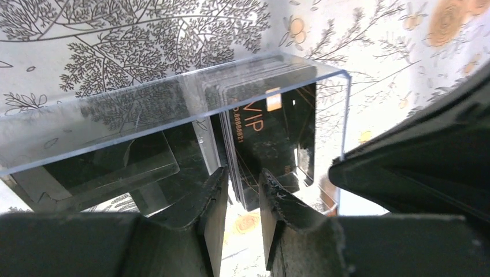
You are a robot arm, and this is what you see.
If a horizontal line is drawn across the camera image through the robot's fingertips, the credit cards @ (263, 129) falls above it.
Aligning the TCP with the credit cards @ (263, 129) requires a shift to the right.
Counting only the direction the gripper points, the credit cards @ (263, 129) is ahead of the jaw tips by 0.012m.
